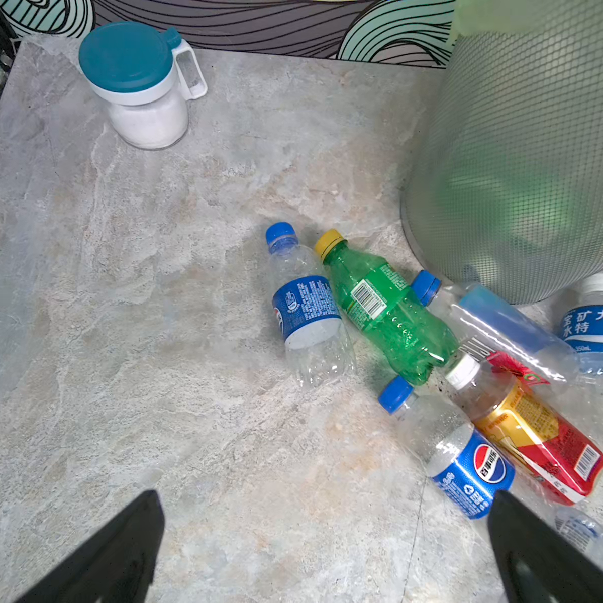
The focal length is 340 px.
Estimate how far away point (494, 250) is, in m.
0.30
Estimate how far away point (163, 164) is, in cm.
38.7
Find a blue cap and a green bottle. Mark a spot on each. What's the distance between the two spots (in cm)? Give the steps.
Blue cap: pixel (398, 390), depth ≈ 29.3 cm
Green bottle: pixel (411, 335), depth ≈ 29.6 cm
Difference across the image ≈ 4.6 cm
Depth difference = 29.6 − 29.3 = 0.3 cm
Total distance = √(difference across the image² + depth difference²) = √(4.6² + 0.3²) = 4.6 cm
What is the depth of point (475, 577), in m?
0.29
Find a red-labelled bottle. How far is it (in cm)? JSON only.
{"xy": [559, 455], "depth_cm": 26.9}
